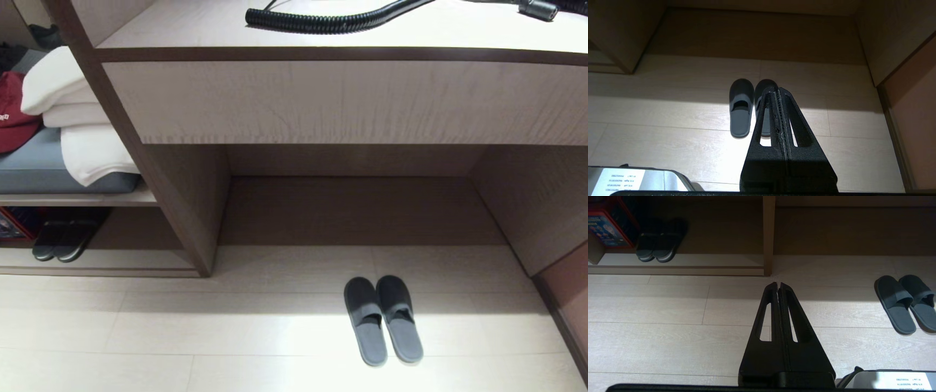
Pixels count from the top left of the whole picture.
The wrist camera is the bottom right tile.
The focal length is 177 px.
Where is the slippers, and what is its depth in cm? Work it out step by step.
Position in the image: (904, 304)
Edge pixels: (884, 275), (913, 332)
Size in pixels = sqrt((913 - 884)**2 + (332 - 275)**2) = 64 px
Real size ~ 26.7 cm
Depth = focal length * real size / size in pixels = 177 * 26.7 / 64 = 73.8 cm
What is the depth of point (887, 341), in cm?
70.4
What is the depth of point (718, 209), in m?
0.990
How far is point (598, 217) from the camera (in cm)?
72.6
